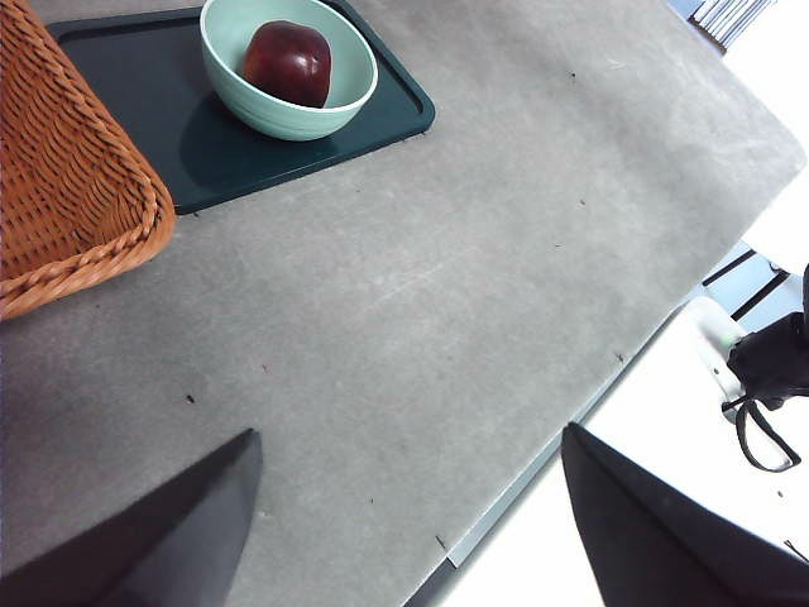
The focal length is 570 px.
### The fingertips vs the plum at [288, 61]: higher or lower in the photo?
lower

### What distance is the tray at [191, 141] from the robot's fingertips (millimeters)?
334

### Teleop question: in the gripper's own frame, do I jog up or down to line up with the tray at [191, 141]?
up

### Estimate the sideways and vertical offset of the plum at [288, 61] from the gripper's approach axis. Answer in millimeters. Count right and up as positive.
[-84, 88]

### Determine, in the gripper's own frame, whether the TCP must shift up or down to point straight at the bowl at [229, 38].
up

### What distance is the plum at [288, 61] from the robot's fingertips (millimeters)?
334

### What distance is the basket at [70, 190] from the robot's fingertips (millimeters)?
281

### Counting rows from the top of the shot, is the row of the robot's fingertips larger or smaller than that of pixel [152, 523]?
smaller

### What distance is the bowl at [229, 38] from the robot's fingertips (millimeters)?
383

